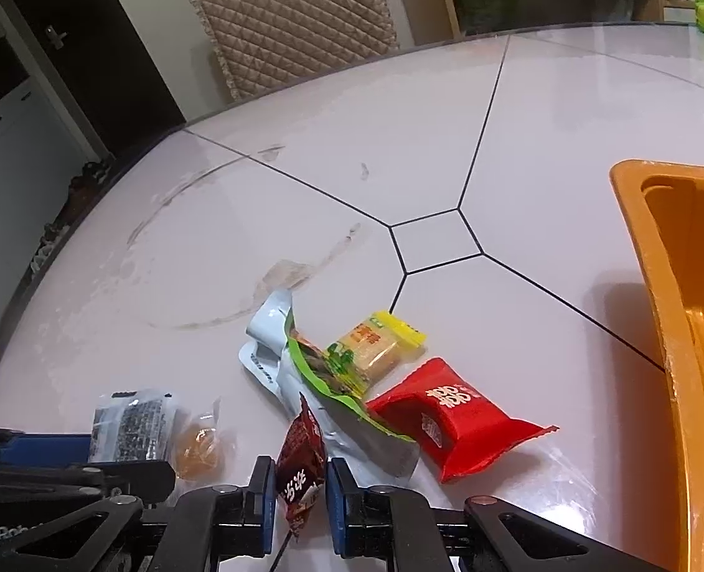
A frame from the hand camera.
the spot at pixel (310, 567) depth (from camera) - 156mm.
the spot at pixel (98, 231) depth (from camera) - 420mm.
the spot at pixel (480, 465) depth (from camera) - 143mm.
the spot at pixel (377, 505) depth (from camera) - 94mm.
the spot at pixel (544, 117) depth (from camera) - 346mm.
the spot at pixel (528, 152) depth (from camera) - 314mm.
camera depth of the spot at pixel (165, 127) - 2752mm.
